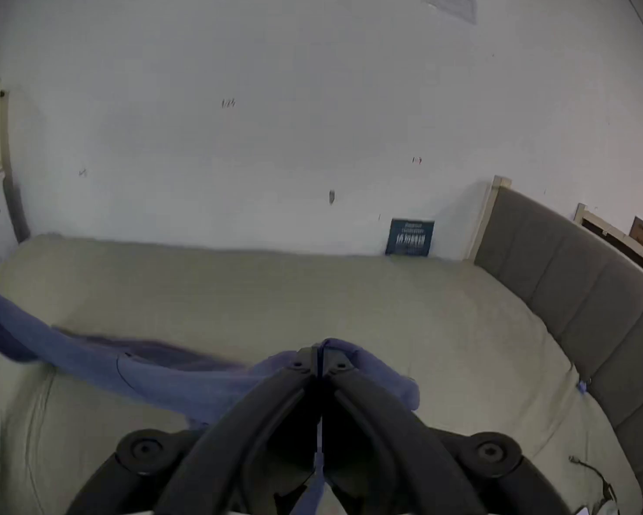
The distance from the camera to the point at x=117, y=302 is 18.8 inches.
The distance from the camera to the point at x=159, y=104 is 22.2 inches.
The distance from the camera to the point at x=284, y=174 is 28.5 inches.
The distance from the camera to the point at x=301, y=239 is 33.1 inches.
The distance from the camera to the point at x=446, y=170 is 29.2 inches.
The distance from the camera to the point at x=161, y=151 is 25.3 inches.
